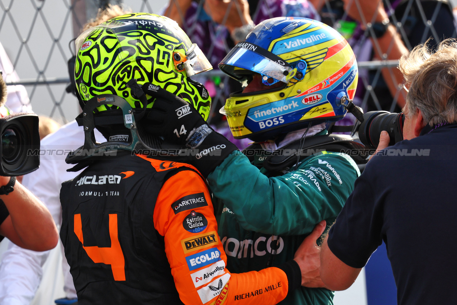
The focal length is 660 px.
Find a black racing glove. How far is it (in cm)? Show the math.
Location: (187, 130)
Endpoints: (142, 87), (220, 162)
Apparent span = √((220 − 142)² + (162 − 87)²) = 108 px
Physical span ≈ 25.0 cm
Depth = focal length × physical span ÷ apparent span = 660 × 25.0 ÷ 108 = 152.8 cm
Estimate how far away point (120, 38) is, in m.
1.540
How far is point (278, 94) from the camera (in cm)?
175.7
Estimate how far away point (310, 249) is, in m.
1.569
